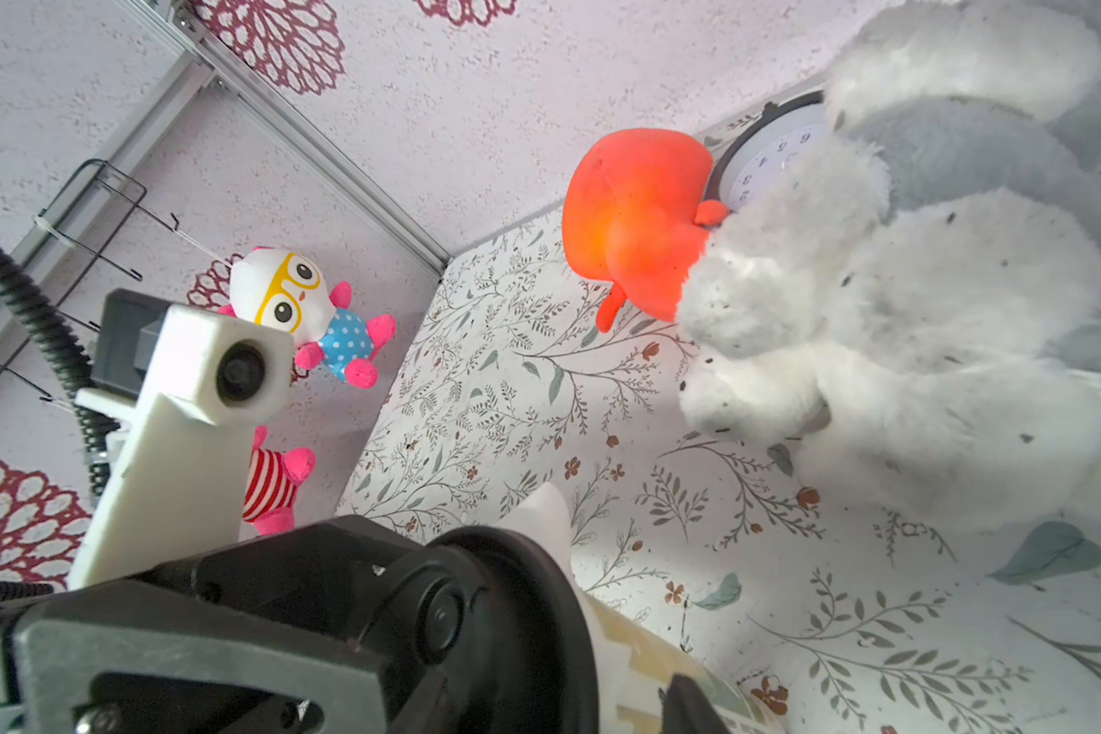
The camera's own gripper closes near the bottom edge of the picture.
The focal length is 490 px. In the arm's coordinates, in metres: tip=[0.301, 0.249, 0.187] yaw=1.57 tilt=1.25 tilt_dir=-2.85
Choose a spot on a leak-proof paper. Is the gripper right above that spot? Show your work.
Leak-proof paper: at (621, 704)
Spot straight below the gripper: (571, 709)
Offset right in the image ~ 0.002 m
Offset up in the image ~ 0.003 m
Image right, in the arm's axes = (cos(yaw), sin(yaw)) = (cos(1.57), sin(1.57)) = (0.001, 1.000)
Image up, in the arm's axes = (-sin(yaw), cos(yaw)) = (-1.000, 0.001)
Move = offset right * image right + offset up * image up = 0.002 * (0.001, 1.000) + 0.003 * (-1.000, 0.001) = (-0.003, 0.002) m
Goal = tip + move = (0.301, 0.249) + (-0.003, 0.002) = (0.298, 0.251) m
Length of the move = sqrt((-0.003)**2 + 0.002**2) = 0.004 m
Lined up (within 0.02 m)? 0.004 < 0.02, so yes
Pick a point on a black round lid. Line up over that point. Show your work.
Black round lid: at (530, 664)
Spot straight below the gripper: (571, 709)
Offset right in the image ~ -0.007 m
Offset up in the image ~ 0.008 m
Image right, in the arm's axes = (cos(yaw), sin(yaw)) = (cos(1.57), sin(1.57)) = (0.001, 1.000)
Image up, in the arm's axes = (-sin(yaw), cos(yaw)) = (-1.000, 0.001)
Move = offset right * image right + offset up * image up = -0.007 * (0.001, 1.000) + 0.008 * (-1.000, 0.001) = (-0.008, -0.007) m
Goal = tip + move = (0.301, 0.249) + (-0.008, -0.007) = (0.293, 0.242) m
Length of the move = sqrt((-0.008)**2 + (-0.007)**2) = 0.011 m
Lined up already (within 0.02 m)? 0.011 < 0.02, so yes
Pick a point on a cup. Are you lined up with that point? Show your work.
Cup: at (759, 726)
Spot straight below the gripper: (571, 709)
Offset right in the image ~ -0.015 m, after correcting for the viewing angle (in raw pixels, the point is right of the landing spot)
Offset up in the image ~ 0.017 m, after correcting for the viewing angle (in raw pixels, the point is below the landing spot)
Image right, in the arm's axes = (cos(yaw), sin(yaw)) = (cos(1.57), sin(1.57)) = (0.001, 1.000)
Image up, in the arm's axes = (-sin(yaw), cos(yaw)) = (-1.000, 0.001)
Move = offset right * image right + offset up * image up = -0.015 * (0.001, 1.000) + 0.017 * (-1.000, 0.001) = (-0.017, -0.015) m
Goal = tip + move = (0.301, 0.249) + (-0.017, -0.015) = (0.284, 0.234) m
Length of the move = sqrt((-0.017)**2 + (-0.015)**2) = 0.023 m
Lined up (within 0.02 m)? 0.023 >= 0.02, so no
